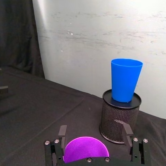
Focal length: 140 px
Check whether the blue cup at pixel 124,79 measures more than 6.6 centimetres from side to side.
Nope

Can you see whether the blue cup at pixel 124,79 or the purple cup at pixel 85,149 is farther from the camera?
blue cup

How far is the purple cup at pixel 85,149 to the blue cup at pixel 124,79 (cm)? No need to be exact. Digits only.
14

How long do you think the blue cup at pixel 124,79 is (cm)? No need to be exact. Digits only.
10

